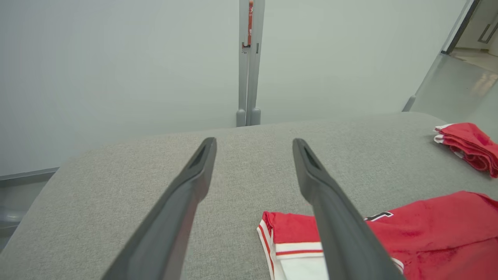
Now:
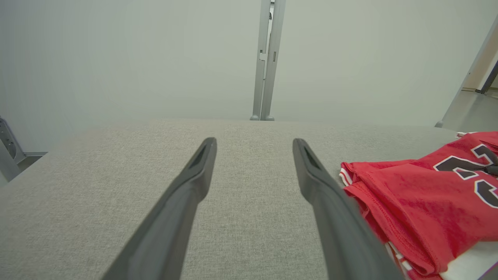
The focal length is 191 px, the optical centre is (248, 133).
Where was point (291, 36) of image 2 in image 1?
[274, 25]
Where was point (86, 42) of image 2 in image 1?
[40, 50]
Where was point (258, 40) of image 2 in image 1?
[239, 31]
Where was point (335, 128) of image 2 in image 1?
[326, 131]
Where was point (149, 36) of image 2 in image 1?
[114, 36]
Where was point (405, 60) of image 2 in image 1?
[385, 42]
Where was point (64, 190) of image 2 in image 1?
[75, 257]
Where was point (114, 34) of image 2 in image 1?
[71, 38]
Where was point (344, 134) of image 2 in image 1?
[335, 139]
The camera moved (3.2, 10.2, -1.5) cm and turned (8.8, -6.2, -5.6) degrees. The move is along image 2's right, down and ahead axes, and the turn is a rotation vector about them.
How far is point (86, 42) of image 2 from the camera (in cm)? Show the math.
In image 1: (40, 50)
Lens distortion: too large to triangulate
Estimated depth ≈ 62.3 cm
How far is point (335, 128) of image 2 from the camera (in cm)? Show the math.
In image 1: (326, 131)
Lens distortion: small
Corrected for the turn = (326, 131) rotated by (-8.8, 6.2, 5.6) degrees = (351, 170)
Parallax in y = 170 − 128 = 42 px
Pixels from centre = 170 − 133 = 37 px
Depth = (focal length × move down − pixels from centre × move ahead) / parallax = (191 × 10.2 − 37 × (-1.5)) / 42 = (1948.2 − (-55.5)) / 42 = 2003.7 / 42 = 47.7 cm
